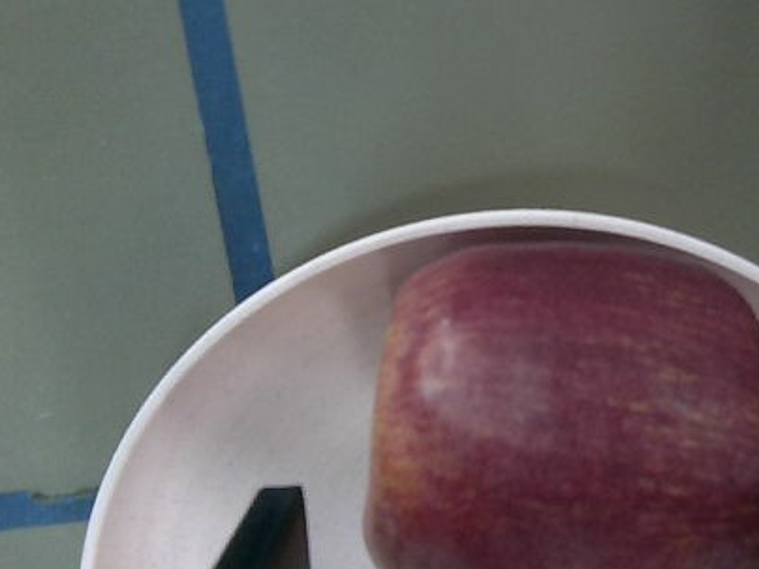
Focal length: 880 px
Would a gripper nudging the apple straight to the image's vertical midline push it right or left?
Left.

If you cut the photo in half but wanted to keep the apple, which half would you keep, right or left?
Right.

